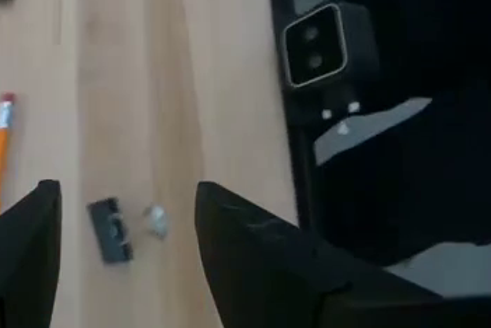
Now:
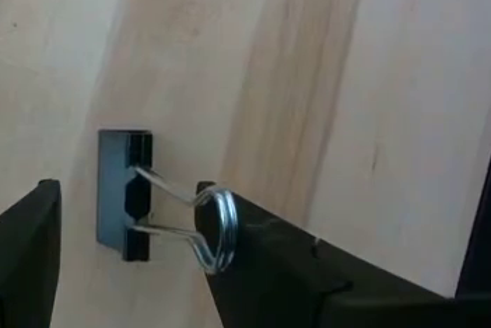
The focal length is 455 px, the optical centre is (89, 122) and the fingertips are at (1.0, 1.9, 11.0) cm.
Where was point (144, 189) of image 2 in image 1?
[121, 225]
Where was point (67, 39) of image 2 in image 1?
[58, 164]
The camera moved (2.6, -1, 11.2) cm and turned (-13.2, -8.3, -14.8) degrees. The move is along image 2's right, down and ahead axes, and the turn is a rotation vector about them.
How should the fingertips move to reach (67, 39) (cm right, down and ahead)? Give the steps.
In image 1: (58, 164)
Lens distortion: small
Without the rotation = (58, 164) rotated by (13.2, 8.3, 14.8) degrees = (127, 59)
Disparity in x = 127 - 67 = 60 px
Pixels from centre = 127 - 89 = 38 px
Depth = (focal length × move right - pixels from centre × move ahead) / disparity = (455 × 2.6 - 38 × 11.2) / 60 = (1183 - 425.6) / 60 = 757.4 / 60 = 12.6 cm
Right of the camera = (x - centre x) × depth / focal length = (67 - 89) × 12.6 / 455 = -0.6 cm
Down from the camera = (y - centre y) × depth / focal length = (39 - 122) × 12.6 / 455 = -2.3 cm
Offset = (right, down, depth) - fingertips = (-0.6, -2.3, 12.6) - (1.0, 1.9, 11.0) = (-1.6, -4.2, 1.6) cm
Would the fingertips close on that exact spot? no
